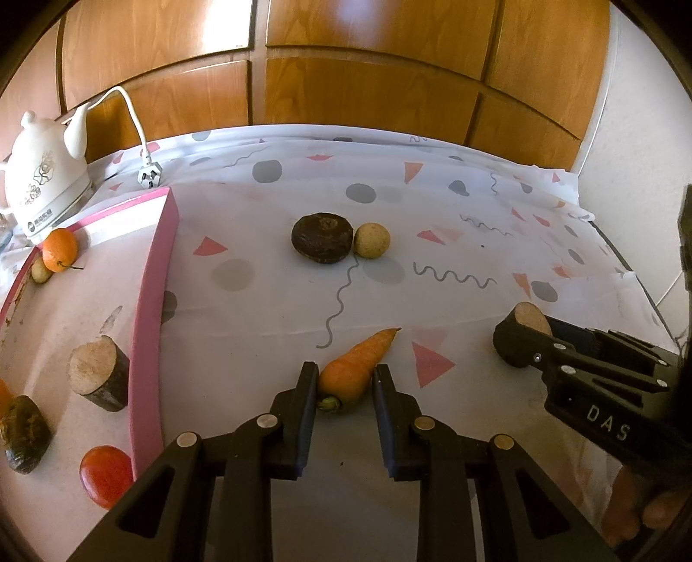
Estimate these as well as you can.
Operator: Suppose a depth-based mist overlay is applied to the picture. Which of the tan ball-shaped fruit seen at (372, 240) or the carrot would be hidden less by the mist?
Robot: the carrot
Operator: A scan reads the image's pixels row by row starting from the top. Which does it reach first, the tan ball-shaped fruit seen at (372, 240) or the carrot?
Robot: the tan ball-shaped fruit
